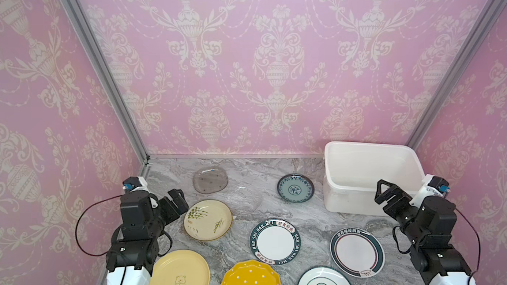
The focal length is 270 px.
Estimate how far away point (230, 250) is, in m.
0.952
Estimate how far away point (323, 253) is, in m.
0.943
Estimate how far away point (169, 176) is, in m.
1.172
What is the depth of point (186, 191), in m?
1.116
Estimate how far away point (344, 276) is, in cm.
86.9
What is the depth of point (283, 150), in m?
1.255
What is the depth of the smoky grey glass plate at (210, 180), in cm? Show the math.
Physical size ≈ 14.6 cm
Opposite edges: (192, 180), (228, 180)
Size in pixels = 228 - 192 = 36 px
Depth = focal length * physical size / size in pixels = 270 * 14.6 / 36 = 109.5 cm
